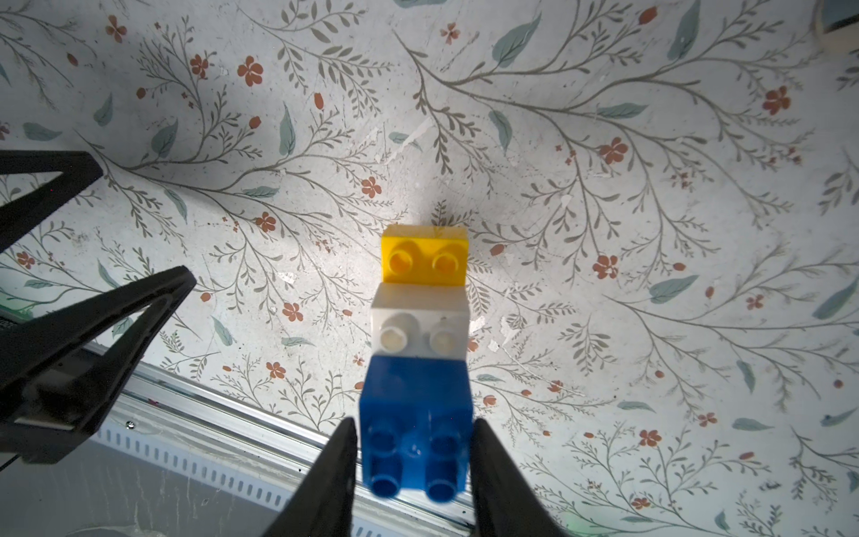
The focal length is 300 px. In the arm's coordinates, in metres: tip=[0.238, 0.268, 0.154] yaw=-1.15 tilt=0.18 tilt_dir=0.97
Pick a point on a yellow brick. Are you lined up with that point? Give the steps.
Yellow brick: pixel (425, 252)
Spot straight below the gripper: (418, 435)
Offset right in the picture ~ -0.002 m
Offset up in the picture ~ 0.046 m
Picture right, in the arm's axes = (cos(yaw), sin(yaw)) = (cos(-1.15), sin(-1.15)) = (0.408, -0.913)
Picture up, in the arm's axes = (-sin(yaw), cos(yaw)) = (0.913, 0.408)
Move = offset right * picture right + offset up * picture up = -0.002 * (0.408, -0.913) + 0.046 * (0.913, 0.408) = (0.041, 0.021) m
Target = tip + move = (0.238, 0.268) + (0.041, 0.021) = (0.279, 0.289) m
Distance to move = sqrt(0.041**2 + 0.021**2) = 0.046 m
Lined up (within 0.02 m)? 0.046 >= 0.02, so no
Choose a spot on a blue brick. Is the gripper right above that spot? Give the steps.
Blue brick: pixel (410, 446)
Spot straight below the gripper: (418, 435)
Offset right in the picture ~ -0.002 m
Offset up in the picture ~ 0.004 m
Picture right, in the arm's axes = (cos(yaw), sin(yaw)) = (cos(-1.15), sin(-1.15)) = (0.408, -0.913)
Picture up, in the arm's axes = (-sin(yaw), cos(yaw)) = (0.913, 0.408)
Move = offset right * picture right + offset up * picture up = -0.002 * (0.408, -0.913) + 0.004 * (0.913, 0.408) = (0.003, 0.003) m
Target = tip + move = (0.238, 0.268) + (0.003, 0.003) = (0.241, 0.271) m
Distance to move = sqrt(0.003**2 + 0.003**2) = 0.004 m
Lined up (within 0.02 m)? 0.004 < 0.02, so yes
